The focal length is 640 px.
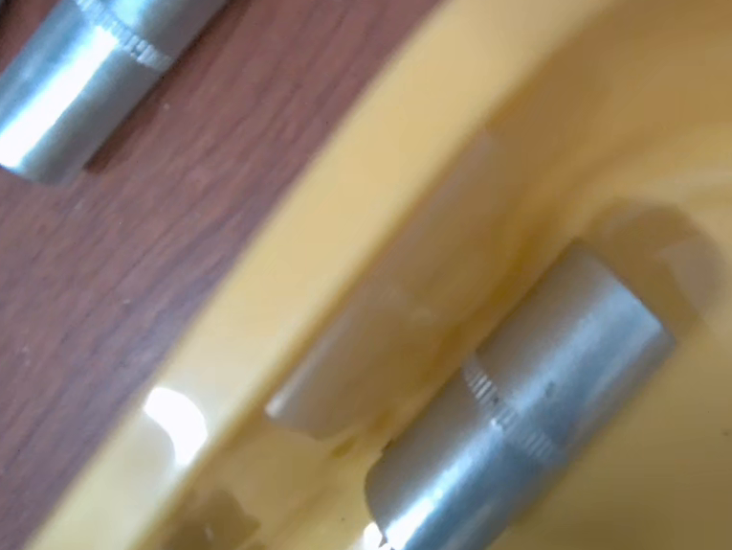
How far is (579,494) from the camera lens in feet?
0.309

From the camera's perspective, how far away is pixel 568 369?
79 millimetres

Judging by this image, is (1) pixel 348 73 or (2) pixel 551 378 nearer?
(2) pixel 551 378

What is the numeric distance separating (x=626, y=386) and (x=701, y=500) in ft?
0.087

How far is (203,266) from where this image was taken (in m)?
0.112

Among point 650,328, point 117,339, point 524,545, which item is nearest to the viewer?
point 650,328

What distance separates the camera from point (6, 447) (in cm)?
12.6

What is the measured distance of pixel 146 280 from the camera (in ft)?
0.378

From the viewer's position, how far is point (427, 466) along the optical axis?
0.281ft

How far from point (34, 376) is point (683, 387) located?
10.6cm

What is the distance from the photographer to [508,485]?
8.3 centimetres

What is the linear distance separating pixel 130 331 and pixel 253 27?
0.161 feet

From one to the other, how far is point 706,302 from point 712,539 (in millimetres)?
35

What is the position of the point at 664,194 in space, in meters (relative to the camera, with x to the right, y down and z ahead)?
(0.043, -0.011, 0.087)

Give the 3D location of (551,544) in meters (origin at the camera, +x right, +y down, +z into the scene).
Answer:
(0.029, 0.040, 0.096)

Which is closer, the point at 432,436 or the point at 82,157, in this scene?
the point at 432,436

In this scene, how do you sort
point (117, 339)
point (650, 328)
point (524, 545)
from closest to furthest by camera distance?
1. point (650, 328)
2. point (524, 545)
3. point (117, 339)

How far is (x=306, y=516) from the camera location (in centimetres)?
10.5

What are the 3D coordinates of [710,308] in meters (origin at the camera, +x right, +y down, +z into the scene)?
(0.050, 0.004, 0.086)

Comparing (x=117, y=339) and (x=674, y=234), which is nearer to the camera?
(x=674, y=234)

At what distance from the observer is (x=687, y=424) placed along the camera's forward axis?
0.289ft

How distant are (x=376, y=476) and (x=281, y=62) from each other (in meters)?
0.059

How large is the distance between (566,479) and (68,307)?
0.085 m
